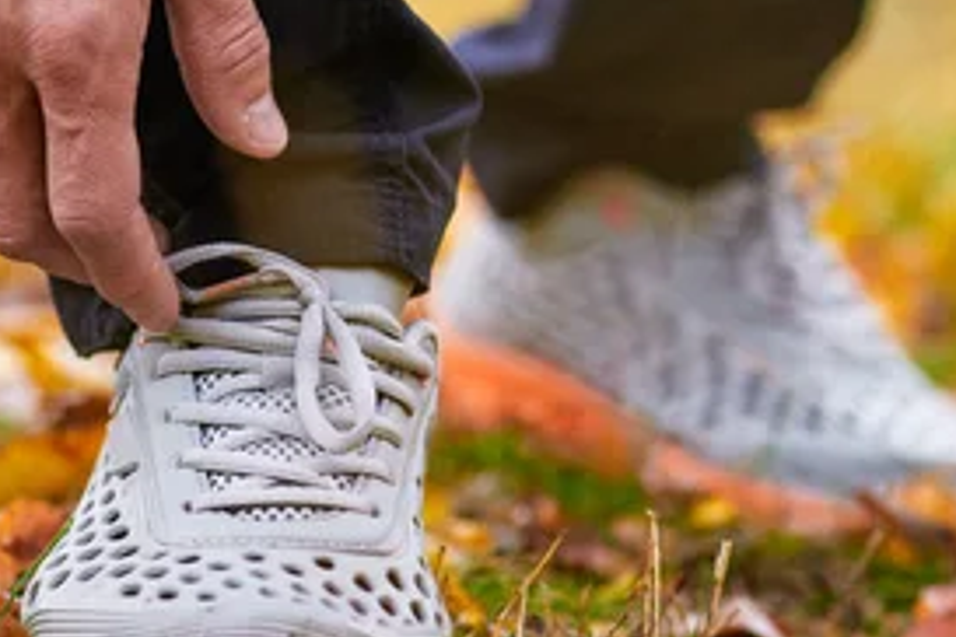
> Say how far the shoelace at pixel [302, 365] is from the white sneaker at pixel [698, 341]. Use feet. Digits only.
1.5
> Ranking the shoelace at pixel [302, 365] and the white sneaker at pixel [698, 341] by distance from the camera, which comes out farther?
white sneaker
